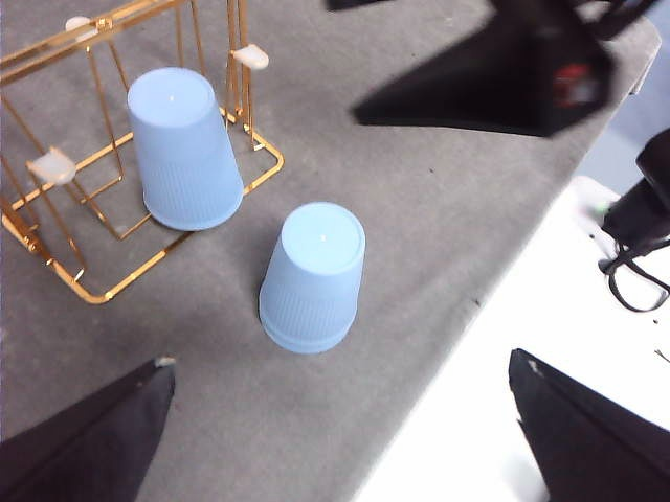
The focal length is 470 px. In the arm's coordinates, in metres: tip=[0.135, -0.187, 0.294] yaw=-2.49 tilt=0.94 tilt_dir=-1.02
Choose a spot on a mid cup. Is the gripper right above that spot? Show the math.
Mid cup: at (183, 146)
Spot straight below the gripper: (297, 494)
Error right in the picture ~ -0.094 m
Error up in the picture ~ 0.199 m
Picture right, in the arm's axes = (cos(yaw), sin(yaw)) = (cos(-2.49), sin(-2.49)) = (-0.795, -0.606)
Picture up, in the arm's axes = (-sin(yaw), cos(yaw)) = (0.606, -0.795)
Move = error right * picture right + error up * picture up = -0.094 * (-0.795, -0.606) + 0.199 * (0.606, -0.795) = (0.195, -0.101) m
Target = tip + move = (0.135, -0.187) + (0.195, -0.101) = (0.330, -0.288) m
Length of the move = sqrt(0.195**2 + (-0.101)**2) = 0.220 m
Lined up (within 0.02 m)? 0.220 >= 0.02, so no
